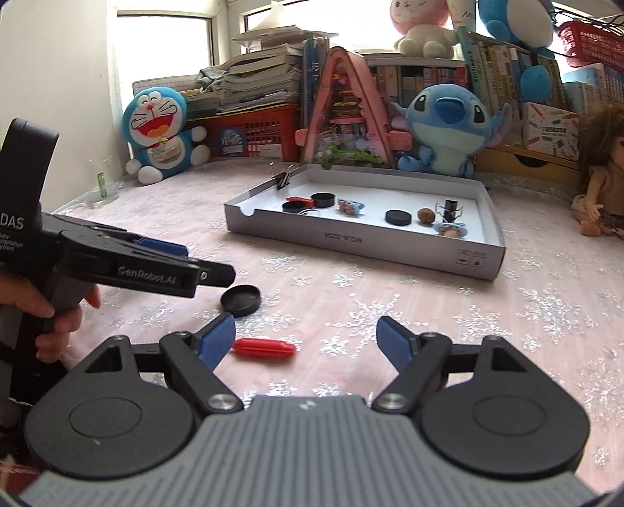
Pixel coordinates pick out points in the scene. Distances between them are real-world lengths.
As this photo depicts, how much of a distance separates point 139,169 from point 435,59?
28.29 inches

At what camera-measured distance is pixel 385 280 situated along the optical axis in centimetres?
24.4

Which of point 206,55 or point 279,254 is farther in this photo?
point 206,55

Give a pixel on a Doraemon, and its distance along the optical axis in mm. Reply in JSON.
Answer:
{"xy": [160, 133], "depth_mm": 601}

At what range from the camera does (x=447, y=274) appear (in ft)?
0.796

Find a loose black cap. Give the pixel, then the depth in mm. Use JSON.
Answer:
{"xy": [241, 299], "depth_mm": 222}

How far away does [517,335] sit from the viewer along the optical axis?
6.65 inches

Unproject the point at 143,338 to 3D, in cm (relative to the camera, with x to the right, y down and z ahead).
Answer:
(-12.6, 7.0, 19.0)

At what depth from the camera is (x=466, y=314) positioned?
0.198 metres

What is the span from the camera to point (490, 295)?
0.695 feet

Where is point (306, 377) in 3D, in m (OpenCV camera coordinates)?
(-0.001, 0.078, 0.163)

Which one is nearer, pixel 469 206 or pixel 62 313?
pixel 62 313

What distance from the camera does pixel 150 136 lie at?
59.2 cm

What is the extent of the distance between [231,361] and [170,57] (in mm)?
908

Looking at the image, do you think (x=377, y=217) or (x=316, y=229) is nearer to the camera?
(x=316, y=229)

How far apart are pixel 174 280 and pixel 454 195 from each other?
0.410 metres

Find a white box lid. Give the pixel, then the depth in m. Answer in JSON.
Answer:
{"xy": [351, 238], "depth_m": 0.272}

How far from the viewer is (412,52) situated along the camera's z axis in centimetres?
48.3

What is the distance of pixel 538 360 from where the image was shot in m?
0.144

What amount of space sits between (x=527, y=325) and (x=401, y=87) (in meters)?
0.527
